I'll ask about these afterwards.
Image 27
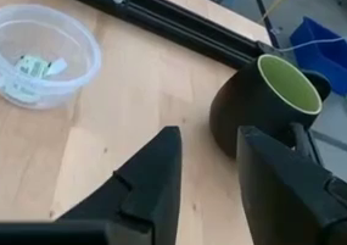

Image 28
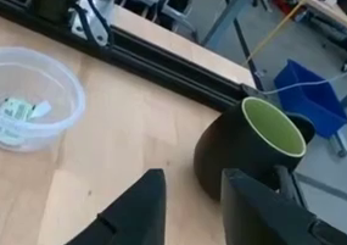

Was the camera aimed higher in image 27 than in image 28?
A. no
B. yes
A.
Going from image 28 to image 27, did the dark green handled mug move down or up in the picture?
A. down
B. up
B.
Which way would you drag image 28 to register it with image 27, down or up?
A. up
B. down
A.
